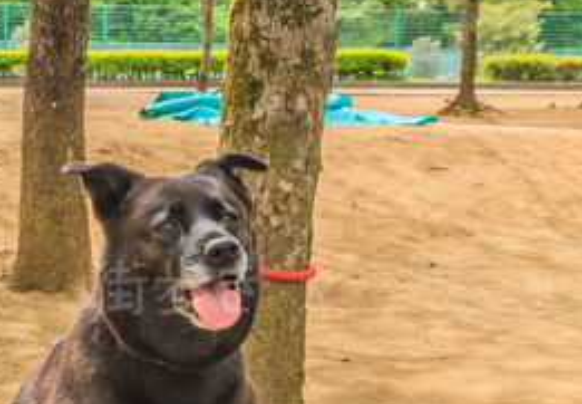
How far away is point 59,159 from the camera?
8113mm

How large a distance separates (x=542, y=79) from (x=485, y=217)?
25427mm

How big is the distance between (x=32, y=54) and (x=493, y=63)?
30.3 metres

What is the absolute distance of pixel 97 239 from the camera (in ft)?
34.3

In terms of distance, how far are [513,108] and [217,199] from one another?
2275 cm

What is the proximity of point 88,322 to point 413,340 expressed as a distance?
5430 millimetres

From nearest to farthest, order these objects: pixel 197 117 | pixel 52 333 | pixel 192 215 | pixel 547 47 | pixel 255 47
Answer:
pixel 192 215, pixel 255 47, pixel 52 333, pixel 197 117, pixel 547 47

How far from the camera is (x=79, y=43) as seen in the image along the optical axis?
26.6 feet

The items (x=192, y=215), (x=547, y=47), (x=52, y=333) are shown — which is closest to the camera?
(x=192, y=215)

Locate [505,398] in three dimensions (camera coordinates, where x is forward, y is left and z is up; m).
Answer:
(6.32, -1.38, -1.28)

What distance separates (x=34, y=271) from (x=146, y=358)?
5851mm

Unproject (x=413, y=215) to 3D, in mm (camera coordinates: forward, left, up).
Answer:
(12237, -1504, -186)

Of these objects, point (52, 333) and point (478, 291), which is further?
point (478, 291)

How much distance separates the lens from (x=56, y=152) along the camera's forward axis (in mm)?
8078

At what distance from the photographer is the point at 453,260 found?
35.9 feet

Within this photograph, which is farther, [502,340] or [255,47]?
[502,340]

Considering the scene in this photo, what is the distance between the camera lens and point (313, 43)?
4.01 m

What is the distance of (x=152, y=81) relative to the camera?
31.4m

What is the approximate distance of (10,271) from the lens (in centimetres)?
874

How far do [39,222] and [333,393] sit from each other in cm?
329

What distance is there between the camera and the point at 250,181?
404 cm

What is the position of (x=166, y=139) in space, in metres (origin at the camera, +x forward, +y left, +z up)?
(13.09, 1.72, 0.85)
